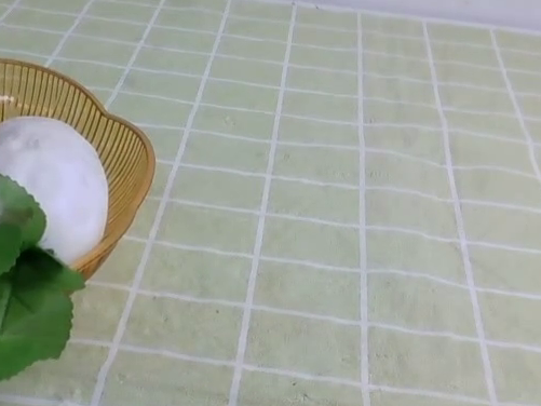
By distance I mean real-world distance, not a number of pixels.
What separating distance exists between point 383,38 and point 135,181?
34.2 cm

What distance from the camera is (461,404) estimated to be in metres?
0.36

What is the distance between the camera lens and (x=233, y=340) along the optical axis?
0.38 m

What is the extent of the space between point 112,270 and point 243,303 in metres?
0.06

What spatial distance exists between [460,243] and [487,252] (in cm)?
1.3

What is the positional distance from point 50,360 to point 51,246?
0.05m

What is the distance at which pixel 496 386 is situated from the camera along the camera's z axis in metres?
0.38

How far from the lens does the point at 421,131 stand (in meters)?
0.58

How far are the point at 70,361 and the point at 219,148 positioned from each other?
0.20 metres

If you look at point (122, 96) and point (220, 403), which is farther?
point (122, 96)

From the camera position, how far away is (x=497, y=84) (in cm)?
65.3

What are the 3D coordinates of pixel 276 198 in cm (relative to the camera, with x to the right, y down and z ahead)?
(0.3, -0.2, 48.7)

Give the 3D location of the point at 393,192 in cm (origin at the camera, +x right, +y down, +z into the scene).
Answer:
(6.2, -0.5, 50.7)

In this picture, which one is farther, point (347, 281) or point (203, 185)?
point (203, 185)

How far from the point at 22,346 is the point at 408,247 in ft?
0.69

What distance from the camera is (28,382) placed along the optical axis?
0.34 meters

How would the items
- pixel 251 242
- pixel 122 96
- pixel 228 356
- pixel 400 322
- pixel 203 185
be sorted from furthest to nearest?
1. pixel 122 96
2. pixel 203 185
3. pixel 251 242
4. pixel 400 322
5. pixel 228 356

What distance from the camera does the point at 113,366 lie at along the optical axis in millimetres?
358

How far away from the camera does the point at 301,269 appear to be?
432 millimetres

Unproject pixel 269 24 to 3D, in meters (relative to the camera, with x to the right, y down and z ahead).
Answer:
(-0.001, -0.126, 0.710)

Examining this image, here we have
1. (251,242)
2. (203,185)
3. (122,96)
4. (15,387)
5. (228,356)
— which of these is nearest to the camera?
(15,387)

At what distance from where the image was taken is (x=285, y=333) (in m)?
0.39

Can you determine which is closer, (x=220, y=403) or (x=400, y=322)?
(x=220, y=403)
